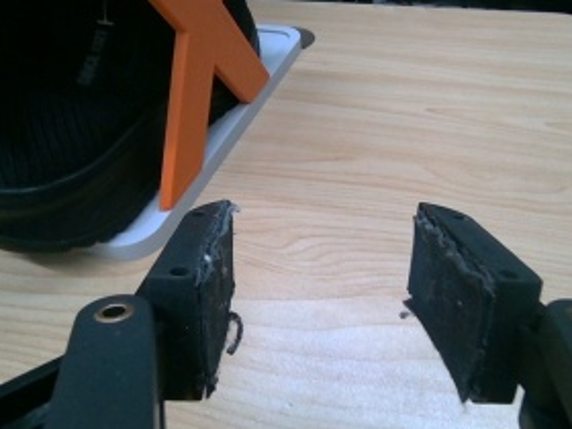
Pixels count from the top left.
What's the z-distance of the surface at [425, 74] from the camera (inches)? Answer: Approximately 13.4 in.
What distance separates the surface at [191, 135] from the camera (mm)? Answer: Approximately 242 mm.
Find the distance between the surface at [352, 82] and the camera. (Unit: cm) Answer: Approximately 33.8 cm.
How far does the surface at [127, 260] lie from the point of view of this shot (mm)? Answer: Approximately 233 mm.
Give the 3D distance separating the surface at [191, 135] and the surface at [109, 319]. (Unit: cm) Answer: Approximately 18.4 cm.
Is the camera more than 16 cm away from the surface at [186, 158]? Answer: Yep.
